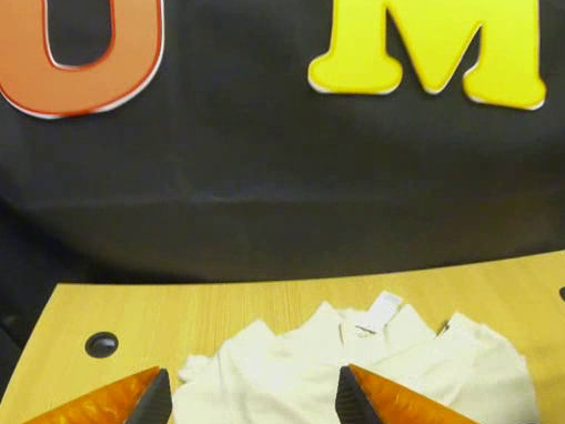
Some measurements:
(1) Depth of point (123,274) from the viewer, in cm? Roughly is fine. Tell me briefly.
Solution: Along the camera's viewing axis, point (123,274) is 52 cm out.
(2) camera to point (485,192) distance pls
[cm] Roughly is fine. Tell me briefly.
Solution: The camera is separated from point (485,192) by 49 cm.
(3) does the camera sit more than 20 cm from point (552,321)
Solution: yes
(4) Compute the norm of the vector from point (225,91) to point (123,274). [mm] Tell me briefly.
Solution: The segment joining point (225,91) and point (123,274) has a length of 359 mm.
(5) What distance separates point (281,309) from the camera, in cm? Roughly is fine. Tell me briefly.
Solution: The distance between the lens and point (281,309) is 47 cm.
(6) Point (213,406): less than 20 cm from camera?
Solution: no
